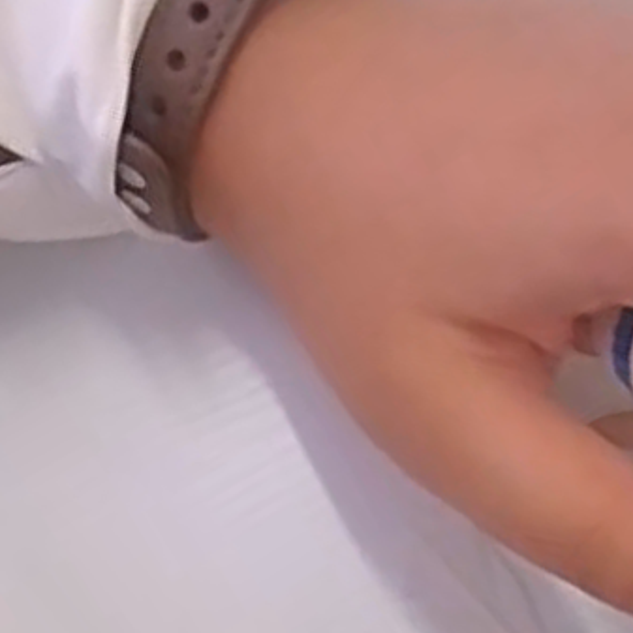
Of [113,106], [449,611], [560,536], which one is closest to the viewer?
[560,536]

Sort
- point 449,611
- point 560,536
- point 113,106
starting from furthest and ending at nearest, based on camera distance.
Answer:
1. point 449,611
2. point 113,106
3. point 560,536

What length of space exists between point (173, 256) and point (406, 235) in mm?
70

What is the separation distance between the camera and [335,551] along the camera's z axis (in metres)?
0.249

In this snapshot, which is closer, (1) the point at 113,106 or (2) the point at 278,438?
(1) the point at 113,106

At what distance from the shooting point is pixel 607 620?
0.236 meters

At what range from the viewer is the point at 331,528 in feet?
0.819

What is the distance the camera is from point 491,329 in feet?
0.651

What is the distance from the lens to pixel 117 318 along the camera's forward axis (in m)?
0.258

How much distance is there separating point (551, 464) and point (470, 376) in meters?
0.017

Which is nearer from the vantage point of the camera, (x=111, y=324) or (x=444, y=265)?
(x=444, y=265)

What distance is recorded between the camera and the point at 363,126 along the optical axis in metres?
0.207

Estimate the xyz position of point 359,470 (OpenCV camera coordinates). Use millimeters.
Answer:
(8, 28, 251)

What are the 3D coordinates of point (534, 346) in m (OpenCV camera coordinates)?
(0.033, 0.005, 0.205)

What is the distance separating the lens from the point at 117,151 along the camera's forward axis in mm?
217

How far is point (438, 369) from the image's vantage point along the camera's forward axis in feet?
0.642

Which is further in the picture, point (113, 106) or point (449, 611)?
point (449, 611)

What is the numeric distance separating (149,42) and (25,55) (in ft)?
0.063

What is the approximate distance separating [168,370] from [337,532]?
44mm

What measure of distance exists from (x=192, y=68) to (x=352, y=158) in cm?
3.1

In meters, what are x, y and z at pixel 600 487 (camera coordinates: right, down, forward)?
(0.039, 0.024, 0.186)

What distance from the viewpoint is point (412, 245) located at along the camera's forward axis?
0.196 metres
